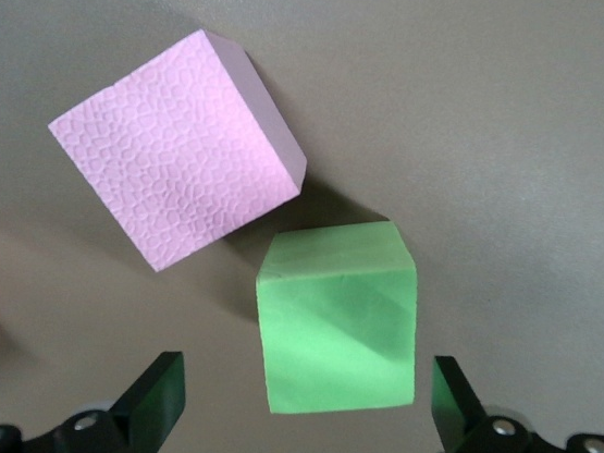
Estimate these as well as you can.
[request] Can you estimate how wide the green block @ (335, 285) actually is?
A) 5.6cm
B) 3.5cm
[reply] A
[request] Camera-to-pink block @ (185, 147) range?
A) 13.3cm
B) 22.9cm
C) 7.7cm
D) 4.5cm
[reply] A
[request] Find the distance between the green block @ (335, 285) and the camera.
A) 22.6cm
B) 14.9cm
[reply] B
